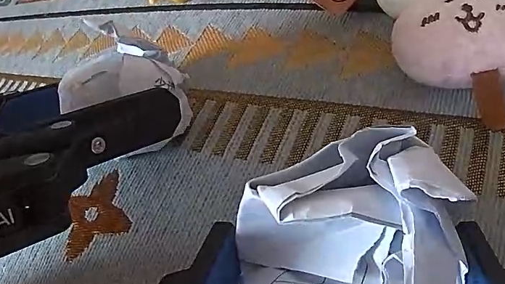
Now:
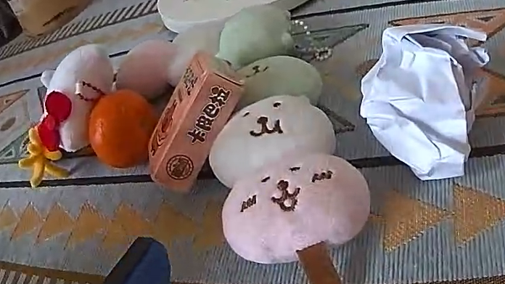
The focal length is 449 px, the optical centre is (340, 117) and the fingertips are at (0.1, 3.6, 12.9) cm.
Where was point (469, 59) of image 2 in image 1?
out of view
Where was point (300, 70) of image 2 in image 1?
out of view
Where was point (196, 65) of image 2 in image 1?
out of view
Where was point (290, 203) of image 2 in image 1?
[474, 24]
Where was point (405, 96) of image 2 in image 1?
out of view
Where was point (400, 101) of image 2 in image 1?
out of view
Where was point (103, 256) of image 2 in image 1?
[230, 74]
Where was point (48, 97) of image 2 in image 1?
out of view
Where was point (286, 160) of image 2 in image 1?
out of view
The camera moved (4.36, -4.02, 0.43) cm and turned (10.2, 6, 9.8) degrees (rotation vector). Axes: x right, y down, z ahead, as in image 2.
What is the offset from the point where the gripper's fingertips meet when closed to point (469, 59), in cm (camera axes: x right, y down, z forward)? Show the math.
Same point in image 1: out of view, so can't triangulate
Estimated depth ≈ 17.3 cm
Right of the camera = (x − centre x) × depth ÷ focal length = (469 − 340) × 17.3 ÷ 449 = 5.0 cm
Down from the camera = (y − centre y) × depth ÷ focal length = (59 − 117) × 17.3 ÷ 449 = -2.2 cm
Offset = (right, down, depth) − fingertips = (5.0, -2.2, 17.3) − (0.1, 3.6, 12.9) = (4.9, -5.8, 4.4) cm
Would the fingertips close on that exact spot? no
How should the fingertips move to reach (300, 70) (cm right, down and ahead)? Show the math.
Same point in image 1: out of view, so can't triangulate
Estimated depth ≈ 21.3 cm
Right of the camera = (x − centre x) × depth ÷ focal length = (300 − 340) × 21.3 ÷ 449 = -1.9 cm
Down from the camera = (y − centre y) × depth ÷ focal length = (70 − 117) × 21.3 ÷ 449 = -2.2 cm
Offset = (right, down, depth) − fingertips = (-1.9, -2.2, 21.3) − (0.1, 3.6, 12.9) = (-2.0, -5.8, 8.4) cm
Would the fingertips close on that exact spot? no
